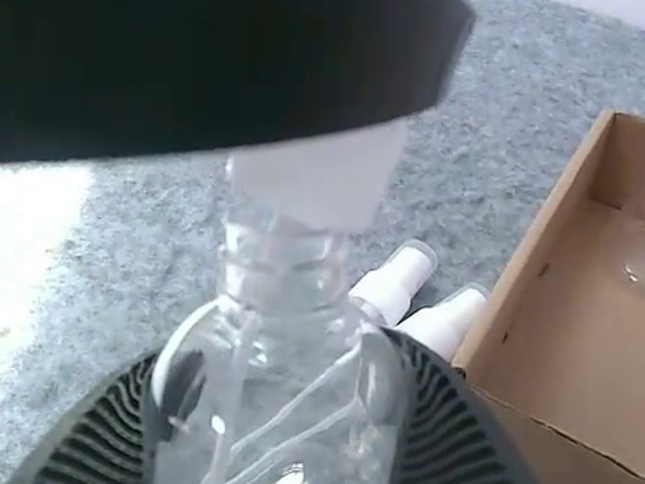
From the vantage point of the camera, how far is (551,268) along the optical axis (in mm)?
282

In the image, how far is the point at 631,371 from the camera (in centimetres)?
24.9

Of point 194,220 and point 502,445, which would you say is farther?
point 194,220

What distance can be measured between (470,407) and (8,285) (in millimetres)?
241

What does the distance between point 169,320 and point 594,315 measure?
0.179 metres

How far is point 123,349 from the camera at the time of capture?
25.4cm

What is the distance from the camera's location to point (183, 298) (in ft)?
0.887

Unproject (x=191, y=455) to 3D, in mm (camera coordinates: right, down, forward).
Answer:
(-22, 35, 104)

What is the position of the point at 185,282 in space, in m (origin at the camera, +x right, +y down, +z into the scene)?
(-0.060, 0.018, 0.275)

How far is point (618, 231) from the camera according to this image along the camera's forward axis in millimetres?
293

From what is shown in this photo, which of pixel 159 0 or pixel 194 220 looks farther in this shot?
pixel 194 220

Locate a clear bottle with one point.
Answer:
[274, 398]

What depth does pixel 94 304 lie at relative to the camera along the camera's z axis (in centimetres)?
26.9

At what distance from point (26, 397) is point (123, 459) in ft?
0.577

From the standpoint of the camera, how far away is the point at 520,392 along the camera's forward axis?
24.5 cm

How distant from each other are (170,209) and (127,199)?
24 millimetres

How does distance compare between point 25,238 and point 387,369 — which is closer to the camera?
point 387,369

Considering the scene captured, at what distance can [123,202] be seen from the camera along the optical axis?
12.08 inches
